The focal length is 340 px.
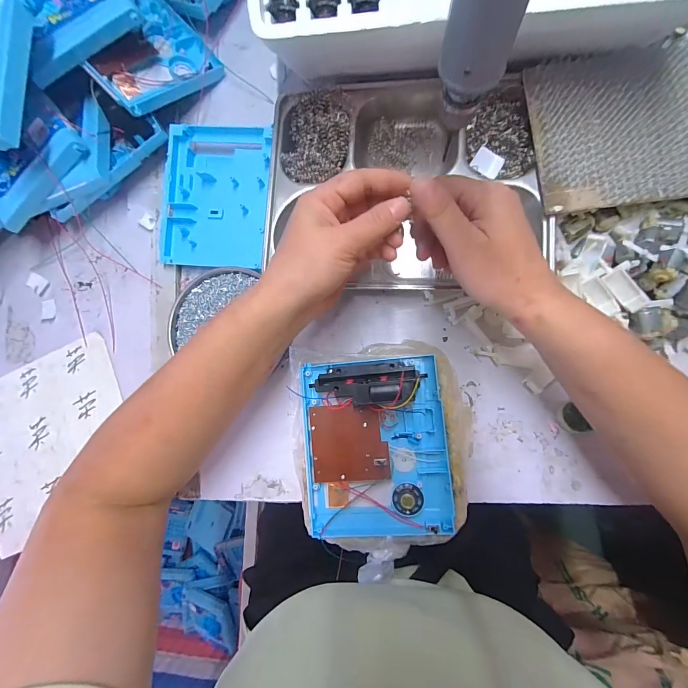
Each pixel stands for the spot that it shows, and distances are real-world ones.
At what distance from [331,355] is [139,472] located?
189 mm

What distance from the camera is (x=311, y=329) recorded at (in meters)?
0.379

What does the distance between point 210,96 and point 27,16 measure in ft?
0.551

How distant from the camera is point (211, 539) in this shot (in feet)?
3.078

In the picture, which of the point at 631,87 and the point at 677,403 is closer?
the point at 677,403

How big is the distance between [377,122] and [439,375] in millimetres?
287

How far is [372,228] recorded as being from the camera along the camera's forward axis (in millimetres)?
242

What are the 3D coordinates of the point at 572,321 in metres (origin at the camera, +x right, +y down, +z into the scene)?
(0.151, -0.015, 0.227)

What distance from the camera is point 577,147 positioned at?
319 mm

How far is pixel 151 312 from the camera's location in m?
0.409

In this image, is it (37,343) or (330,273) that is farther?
(37,343)

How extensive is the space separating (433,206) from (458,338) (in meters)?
0.167

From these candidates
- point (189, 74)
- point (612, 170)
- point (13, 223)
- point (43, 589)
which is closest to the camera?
point (43, 589)

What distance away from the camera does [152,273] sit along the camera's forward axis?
0.415 m

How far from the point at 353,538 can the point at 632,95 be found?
0.487 metres

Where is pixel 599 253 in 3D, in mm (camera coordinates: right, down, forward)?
(240, -85, 324)

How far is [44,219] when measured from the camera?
0.429 metres

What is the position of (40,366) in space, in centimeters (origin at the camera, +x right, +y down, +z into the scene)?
(-38.2, 2.9, 42.9)

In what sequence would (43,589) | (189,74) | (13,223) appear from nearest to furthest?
(43,589), (13,223), (189,74)

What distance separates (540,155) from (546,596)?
38.35 inches

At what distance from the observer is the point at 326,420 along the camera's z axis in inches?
13.09

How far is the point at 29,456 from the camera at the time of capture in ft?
1.365
